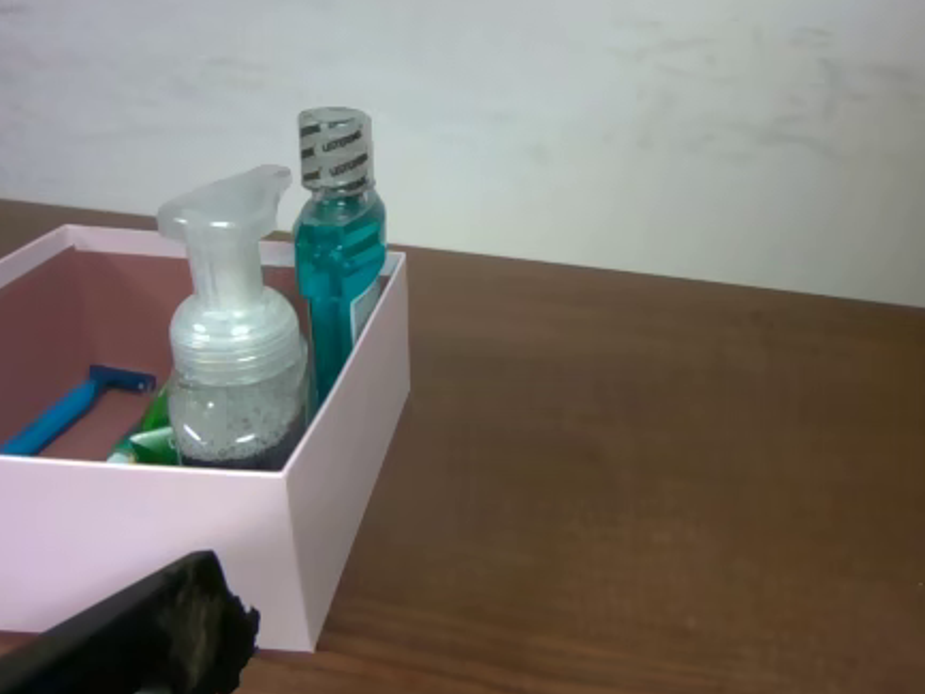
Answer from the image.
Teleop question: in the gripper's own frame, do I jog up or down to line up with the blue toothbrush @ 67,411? Go down.
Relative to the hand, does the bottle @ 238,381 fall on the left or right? Should be left.
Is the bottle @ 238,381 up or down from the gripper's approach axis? It's down.
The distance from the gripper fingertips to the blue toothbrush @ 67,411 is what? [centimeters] It measures 38.5 centimetres.
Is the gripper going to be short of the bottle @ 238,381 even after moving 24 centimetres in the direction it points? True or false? false
